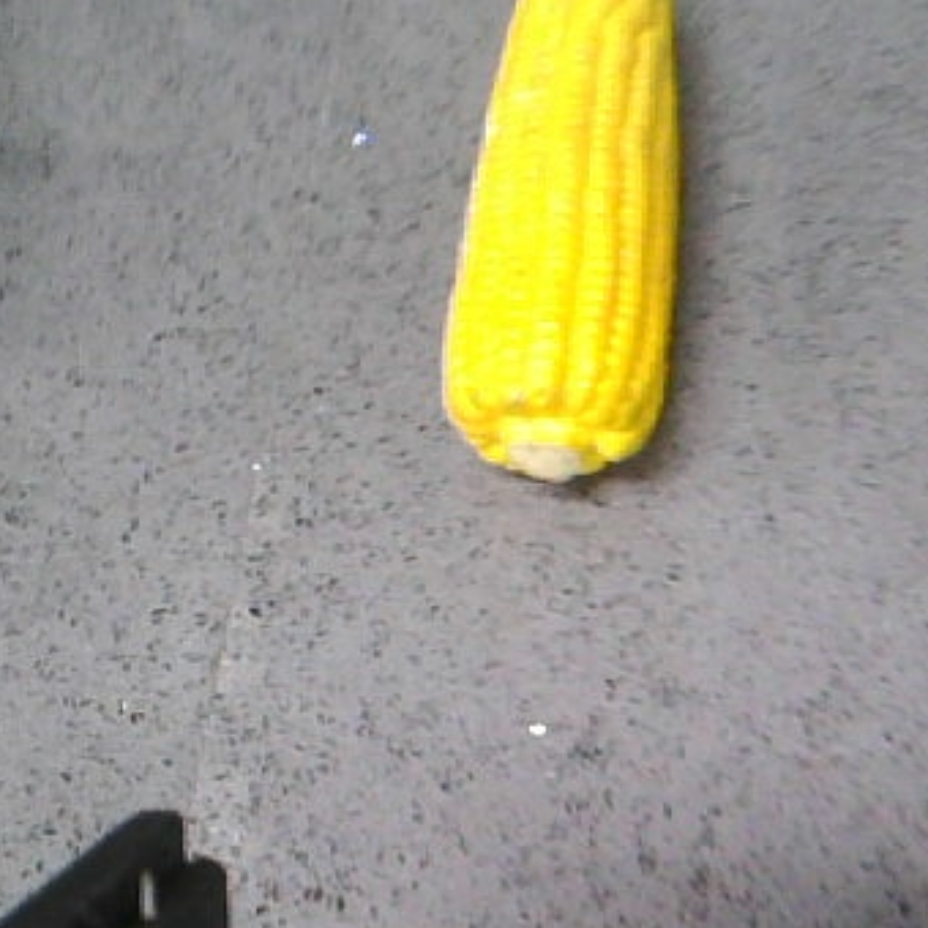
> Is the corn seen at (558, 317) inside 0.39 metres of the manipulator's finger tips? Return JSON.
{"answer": true}
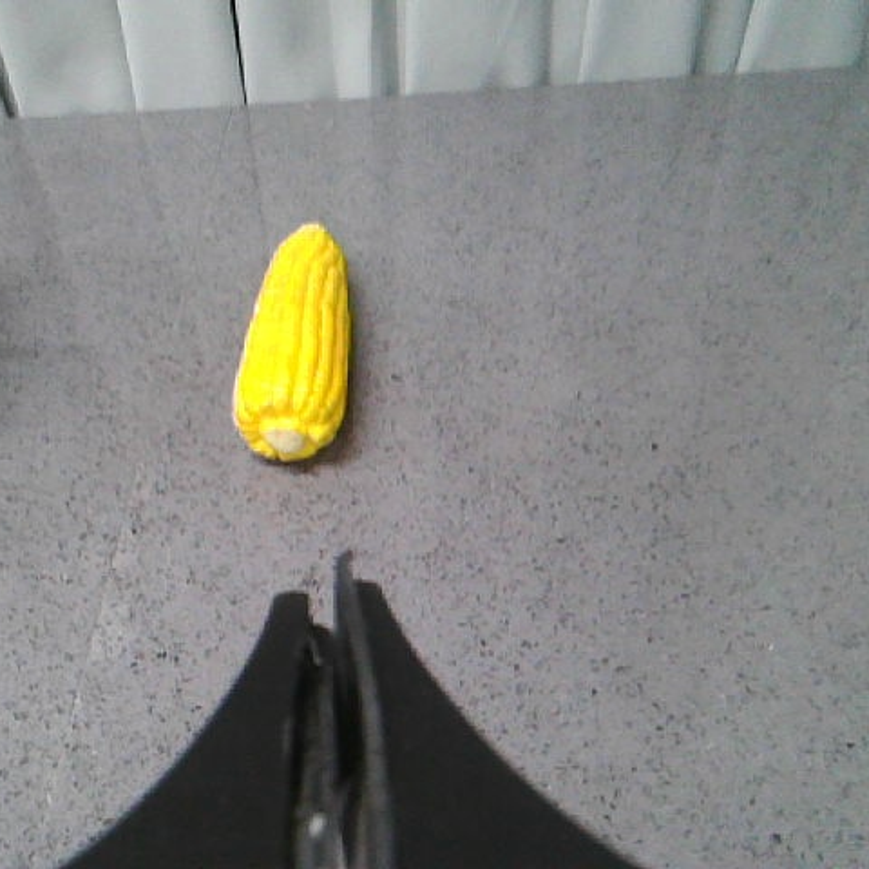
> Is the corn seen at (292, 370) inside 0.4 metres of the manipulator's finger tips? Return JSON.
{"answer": true}
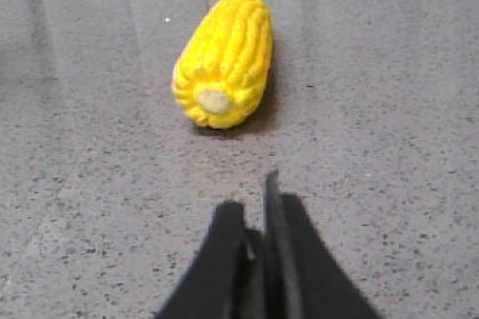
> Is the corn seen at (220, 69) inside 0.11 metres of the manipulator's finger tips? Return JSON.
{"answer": false}
